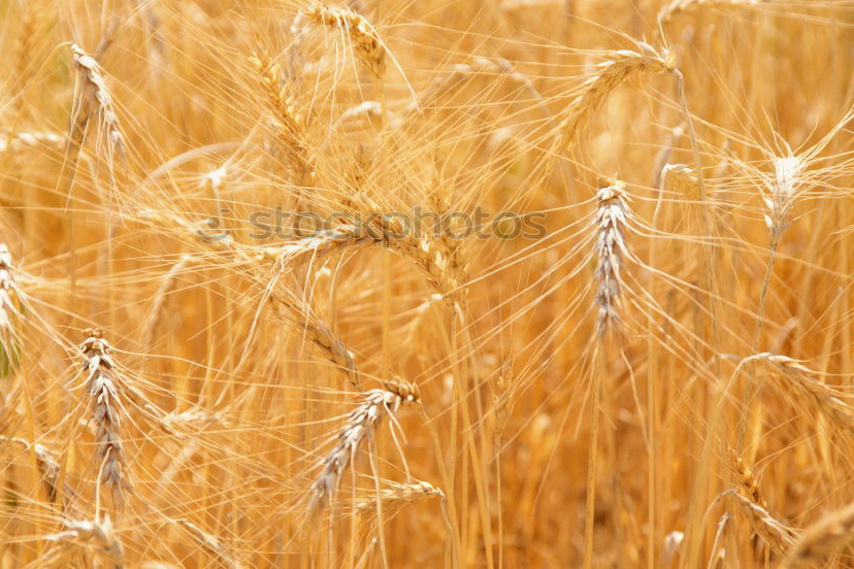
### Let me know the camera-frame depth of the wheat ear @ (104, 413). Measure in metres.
0.498m

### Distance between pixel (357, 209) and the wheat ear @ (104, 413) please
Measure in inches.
6.3in

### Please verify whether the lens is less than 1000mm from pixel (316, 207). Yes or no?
yes

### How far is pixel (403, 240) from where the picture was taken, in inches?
21.0in

